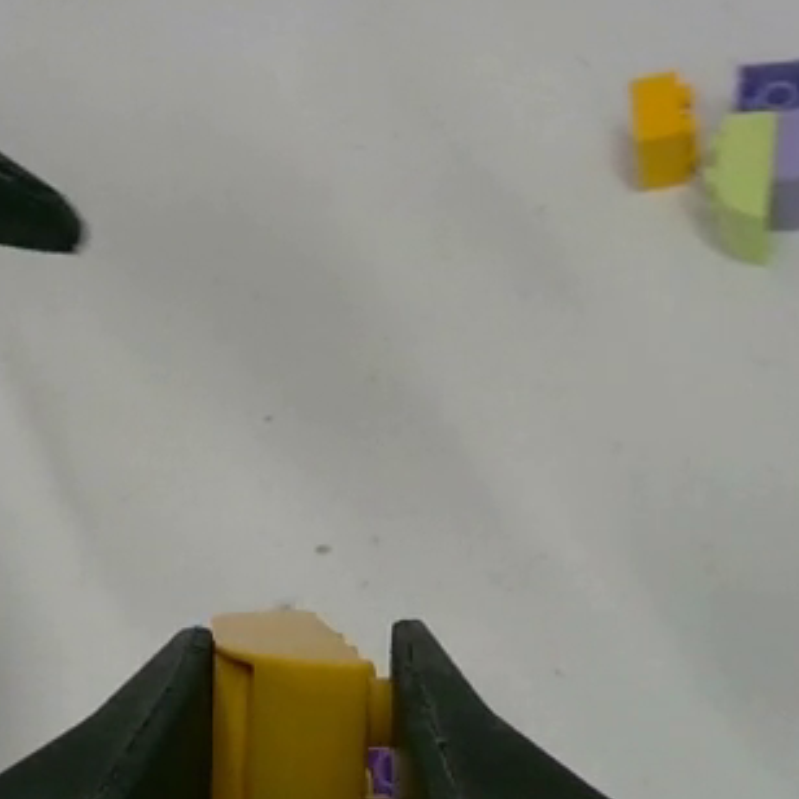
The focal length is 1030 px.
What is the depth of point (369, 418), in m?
0.43
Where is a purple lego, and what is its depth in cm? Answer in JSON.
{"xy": [771, 86], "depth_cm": 39.5}
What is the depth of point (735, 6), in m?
0.44
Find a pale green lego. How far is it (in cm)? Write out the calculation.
Location: (743, 143)
Endpoints: (736, 254), (741, 112)
Apparent size = √((741 − 736)² + (254 − 112)²) = 142 px
Real size ≈ 5.3 cm
Distance = focal length × real size ÷ apparent size = 1030 × 5.3 ÷ 142 = 38.4 cm
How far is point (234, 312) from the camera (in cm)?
48.1
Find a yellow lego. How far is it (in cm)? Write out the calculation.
Location: (662, 105)
Endpoints: (658, 73), (669, 184)
Apparent size = √((669 − 658)² + (184 − 73)²) = 112 px
Real size ≈ 4.3 cm
Distance = focal length × real size ÷ apparent size = 1030 × 4.3 ÷ 112 = 39.5 cm
